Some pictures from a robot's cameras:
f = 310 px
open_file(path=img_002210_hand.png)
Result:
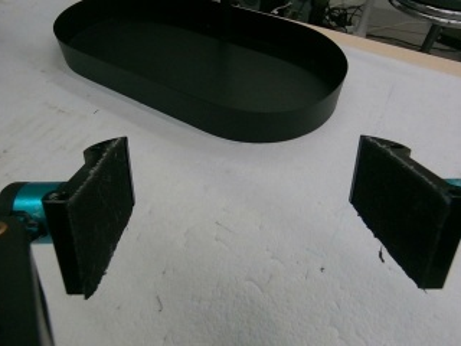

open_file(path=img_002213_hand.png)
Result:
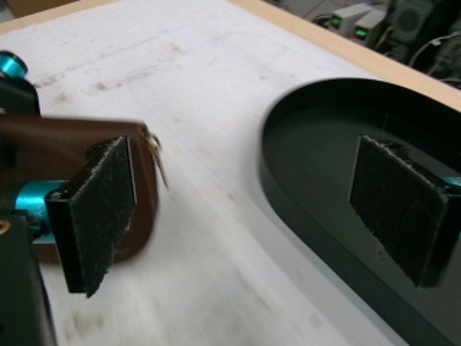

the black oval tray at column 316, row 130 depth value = 0.266 metres
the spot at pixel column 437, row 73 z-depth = 1.372 metres
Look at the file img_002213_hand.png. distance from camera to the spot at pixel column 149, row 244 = 0.198 metres
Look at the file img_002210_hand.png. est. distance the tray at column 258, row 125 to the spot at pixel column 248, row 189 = 0.049 metres
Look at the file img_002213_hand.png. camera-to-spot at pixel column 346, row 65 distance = 0.331 metres
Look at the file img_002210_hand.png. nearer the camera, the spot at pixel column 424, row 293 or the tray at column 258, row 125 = the spot at pixel column 424, row 293
